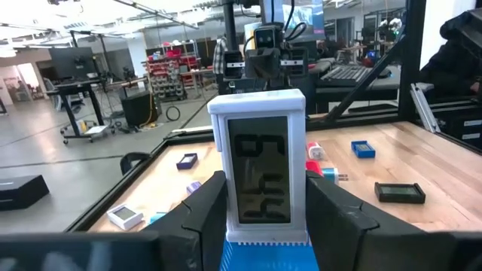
2 centimetres wide hole, the white charger block @ <124, 217> pass or not
(Y/N) -> N
Find the distance between the white clock @ <258, 120> and the camera. I need it in centimetres. Roughly is fine. Digits only. -> 9
